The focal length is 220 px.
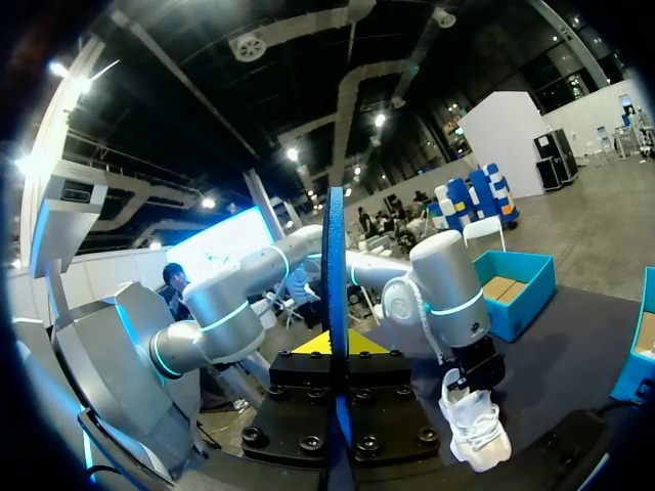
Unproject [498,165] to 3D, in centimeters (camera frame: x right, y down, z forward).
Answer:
(425.4, -234.3, 435.1)

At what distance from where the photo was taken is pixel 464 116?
4.599 m

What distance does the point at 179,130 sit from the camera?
9.527 feet

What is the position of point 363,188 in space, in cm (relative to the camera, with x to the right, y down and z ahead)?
(72.2, -206.8, 686.3)

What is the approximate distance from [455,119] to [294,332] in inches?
284.19

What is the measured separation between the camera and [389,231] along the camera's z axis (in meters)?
5.977

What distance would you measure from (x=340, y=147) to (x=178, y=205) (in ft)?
16.383

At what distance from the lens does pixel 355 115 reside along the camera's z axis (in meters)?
5.199

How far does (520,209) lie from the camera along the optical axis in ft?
11.846

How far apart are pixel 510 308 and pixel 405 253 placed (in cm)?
479.1

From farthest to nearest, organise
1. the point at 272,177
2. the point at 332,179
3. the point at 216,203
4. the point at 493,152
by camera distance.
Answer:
1. the point at 332,179
2. the point at 272,177
3. the point at 216,203
4. the point at 493,152

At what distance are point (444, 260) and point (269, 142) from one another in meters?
5.732

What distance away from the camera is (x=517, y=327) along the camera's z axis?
0.452m

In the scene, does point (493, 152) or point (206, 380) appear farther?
point (493, 152)

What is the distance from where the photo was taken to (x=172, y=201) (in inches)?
164.24

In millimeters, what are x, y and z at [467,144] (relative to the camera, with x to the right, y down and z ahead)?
(3871, -3304, 5245)

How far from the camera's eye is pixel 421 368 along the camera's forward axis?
596 mm

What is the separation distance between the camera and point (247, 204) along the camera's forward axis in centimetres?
609.0

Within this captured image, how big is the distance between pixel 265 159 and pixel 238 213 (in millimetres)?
4305

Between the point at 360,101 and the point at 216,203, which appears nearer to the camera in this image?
the point at 360,101

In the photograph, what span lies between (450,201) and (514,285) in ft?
12.354

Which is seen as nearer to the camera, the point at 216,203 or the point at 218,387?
the point at 218,387

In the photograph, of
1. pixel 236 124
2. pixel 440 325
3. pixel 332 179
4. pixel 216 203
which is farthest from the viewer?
pixel 332 179
